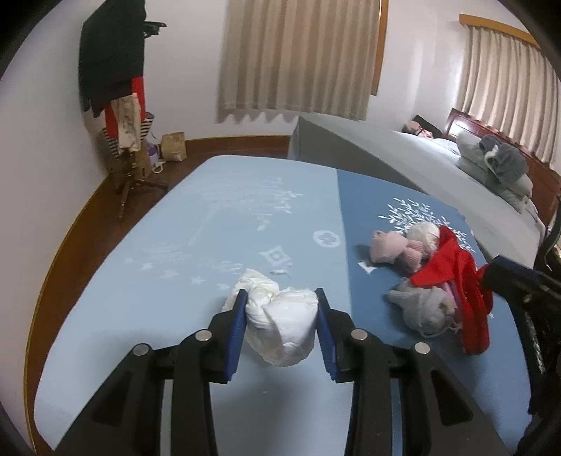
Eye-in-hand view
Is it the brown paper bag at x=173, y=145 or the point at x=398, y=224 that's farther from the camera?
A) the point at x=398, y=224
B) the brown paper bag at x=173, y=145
B)
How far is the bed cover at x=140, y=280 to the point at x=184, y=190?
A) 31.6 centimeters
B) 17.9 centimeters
B)
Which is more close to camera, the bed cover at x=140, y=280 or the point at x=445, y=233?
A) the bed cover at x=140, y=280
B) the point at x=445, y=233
A)
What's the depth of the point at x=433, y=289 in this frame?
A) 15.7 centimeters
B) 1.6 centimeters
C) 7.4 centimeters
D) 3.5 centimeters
A)
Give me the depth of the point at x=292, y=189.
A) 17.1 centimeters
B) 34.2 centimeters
B)
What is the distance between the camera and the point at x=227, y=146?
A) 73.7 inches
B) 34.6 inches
A)
